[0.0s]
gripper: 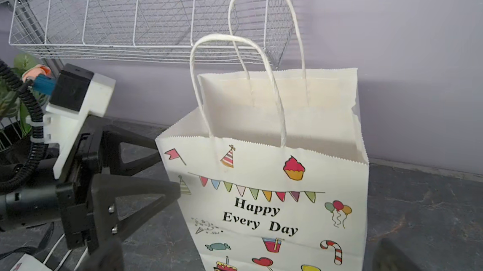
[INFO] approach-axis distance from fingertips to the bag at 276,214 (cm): 14.3
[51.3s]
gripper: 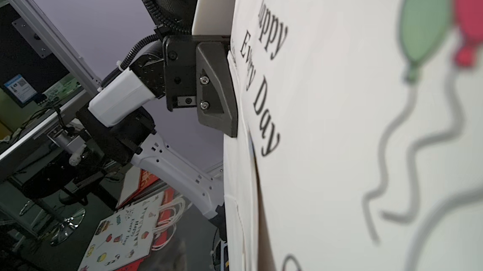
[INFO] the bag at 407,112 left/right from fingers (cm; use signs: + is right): 2.4
